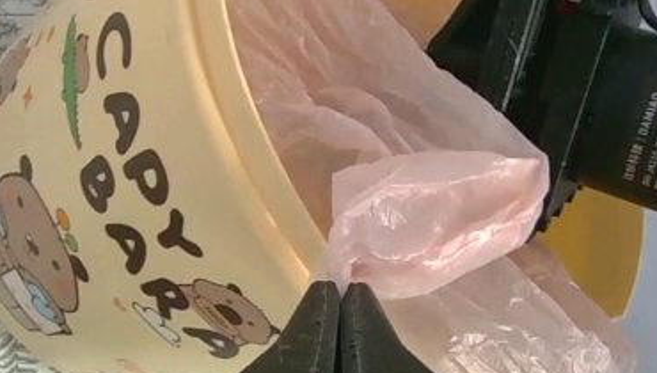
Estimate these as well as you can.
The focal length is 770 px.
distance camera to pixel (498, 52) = 216 mm.
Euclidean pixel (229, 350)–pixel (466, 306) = 111 mm.
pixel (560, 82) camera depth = 224 mm.
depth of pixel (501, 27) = 214 mm.
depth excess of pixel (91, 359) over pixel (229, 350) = 67 mm.
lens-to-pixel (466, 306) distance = 170 mm.
